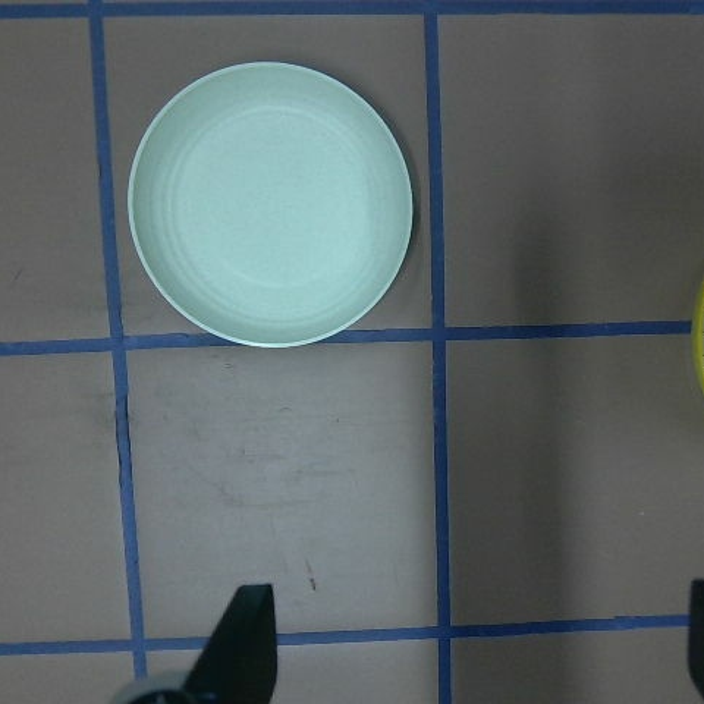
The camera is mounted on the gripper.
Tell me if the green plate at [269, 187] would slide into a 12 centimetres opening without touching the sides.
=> nope
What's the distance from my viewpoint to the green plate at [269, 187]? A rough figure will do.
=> 50 centimetres
